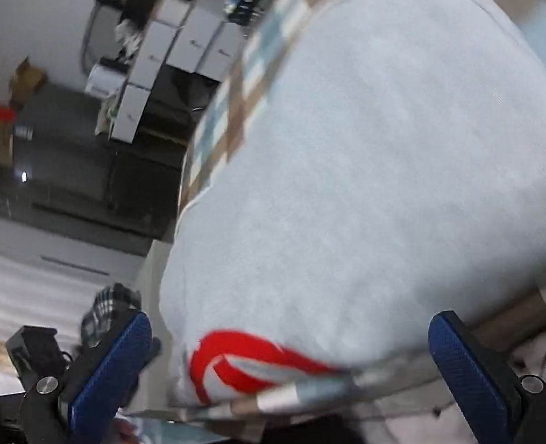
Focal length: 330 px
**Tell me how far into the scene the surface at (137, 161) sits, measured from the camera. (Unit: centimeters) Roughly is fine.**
198 centimeters, roughly.

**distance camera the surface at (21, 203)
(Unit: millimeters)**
It's 2196 millimeters away.

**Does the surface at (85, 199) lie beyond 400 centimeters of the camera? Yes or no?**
No.

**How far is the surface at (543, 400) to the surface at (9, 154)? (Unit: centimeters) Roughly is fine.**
Just about 273 centimeters.

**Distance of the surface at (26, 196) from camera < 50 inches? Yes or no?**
No.

